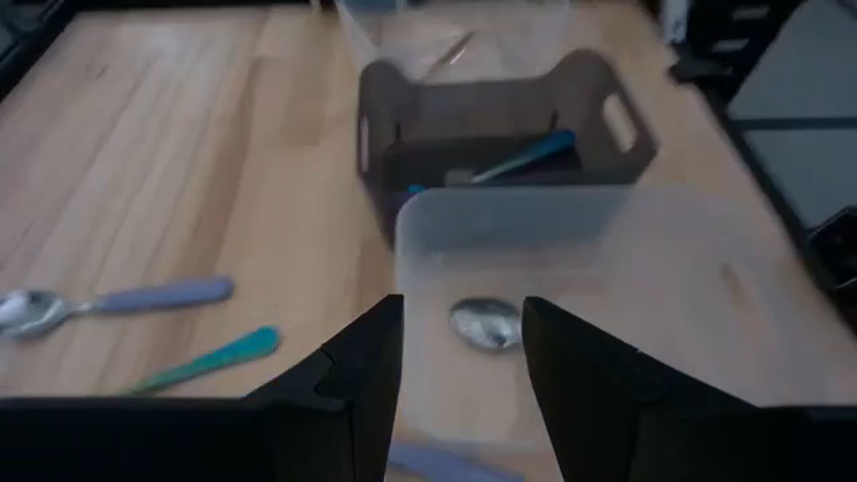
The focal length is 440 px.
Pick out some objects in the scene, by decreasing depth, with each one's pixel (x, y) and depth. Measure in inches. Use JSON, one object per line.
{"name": "clear plastic container", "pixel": [430, 40], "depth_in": 19.9}
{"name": "dark gray plastic basket", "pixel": [410, 134], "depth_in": 15.7}
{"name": "teal handled utensil", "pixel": [563, 139], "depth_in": 15.3}
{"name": "clear plastic container", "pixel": [679, 276], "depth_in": 12.7}
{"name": "purple utensil handle", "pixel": [185, 293], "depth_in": 12.2}
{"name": "silver spoon", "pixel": [488, 324], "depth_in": 11.8}
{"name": "teal handled utensil", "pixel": [263, 342], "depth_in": 11.6}
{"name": "silver spoon", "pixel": [23, 313], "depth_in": 11.5}

